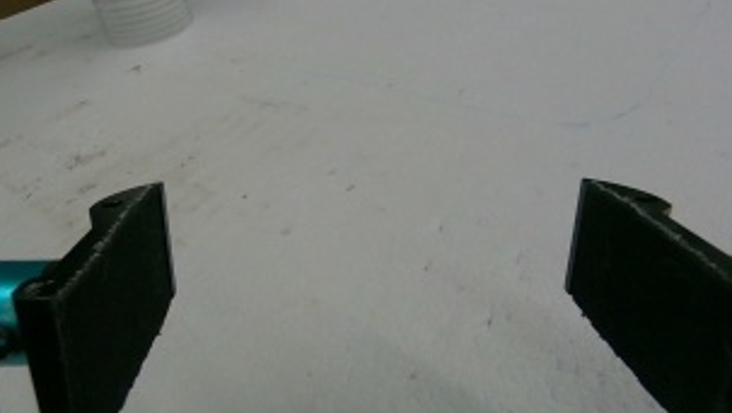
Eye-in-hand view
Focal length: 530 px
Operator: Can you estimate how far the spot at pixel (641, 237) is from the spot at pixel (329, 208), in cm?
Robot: approximately 13 centimeters
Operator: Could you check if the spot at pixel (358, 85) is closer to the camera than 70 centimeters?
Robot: yes
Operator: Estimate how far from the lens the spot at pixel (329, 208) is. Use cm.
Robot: approximately 20 centimeters
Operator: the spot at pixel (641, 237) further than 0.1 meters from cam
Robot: no
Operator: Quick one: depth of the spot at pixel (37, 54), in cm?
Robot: approximately 40 centimeters
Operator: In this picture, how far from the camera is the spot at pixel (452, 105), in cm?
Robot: approximately 25 centimeters
